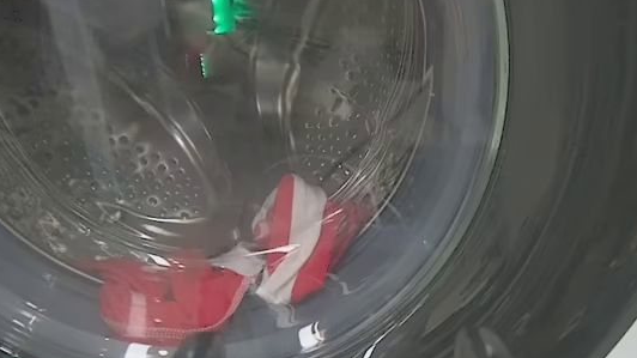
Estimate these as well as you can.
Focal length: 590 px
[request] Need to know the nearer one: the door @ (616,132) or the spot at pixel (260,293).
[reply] The door @ (616,132)
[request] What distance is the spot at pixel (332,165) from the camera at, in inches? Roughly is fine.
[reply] 15in
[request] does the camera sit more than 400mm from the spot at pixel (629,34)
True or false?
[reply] False
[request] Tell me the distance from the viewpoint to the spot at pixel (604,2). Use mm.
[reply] 252mm
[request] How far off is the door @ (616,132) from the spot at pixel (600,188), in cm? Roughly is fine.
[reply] 3cm
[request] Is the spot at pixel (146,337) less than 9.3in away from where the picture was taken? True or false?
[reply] False
